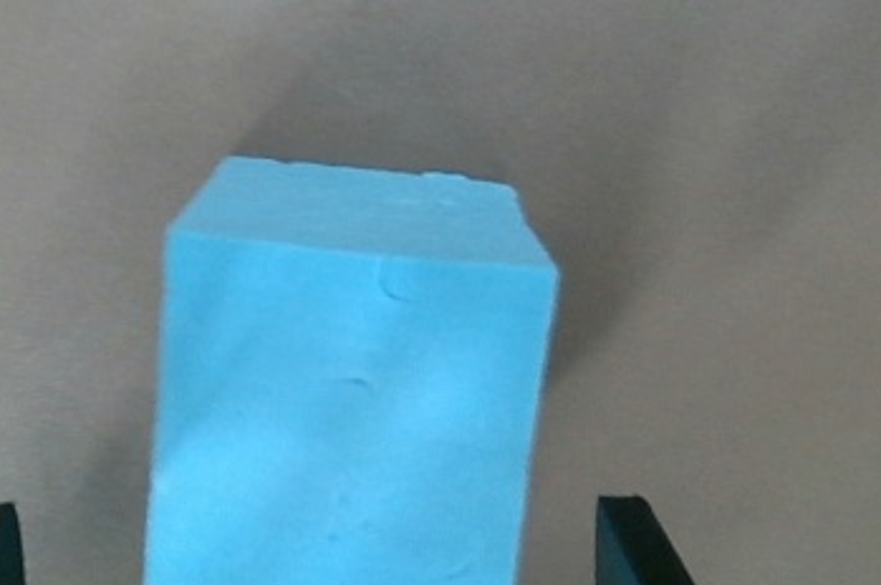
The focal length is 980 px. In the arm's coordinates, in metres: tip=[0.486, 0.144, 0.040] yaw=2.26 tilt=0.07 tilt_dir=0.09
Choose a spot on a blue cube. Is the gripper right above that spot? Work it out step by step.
Blue cube: pixel (349, 399)
Where the gripper would land: (310, 518)
Offset right in the image ≈ 0.008 m
Offset up in the image ≈ 0.025 m
Image right, in the arm's axes = (cos(yaw), sin(yaw)) = (cos(2.26), sin(2.26)) = (-0.636, 0.772)
Image up, in the arm's axes = (-sin(yaw), cos(yaw)) = (-0.772, -0.636)
Move = offset right × image right + offset up × image up = 0.008 × (-0.636, 0.772) + 0.025 × (-0.772, -0.636) = (-0.024, -0.010) m
Goal = tip + move = (0.486, 0.144) + (-0.024, -0.010) = (0.462, 0.134) m
Length of the move = √((-0.024)² + (-0.010)²) = 0.026 m
Lined up (within 0.02 m)? 0.026 ≥ 0.02, so no
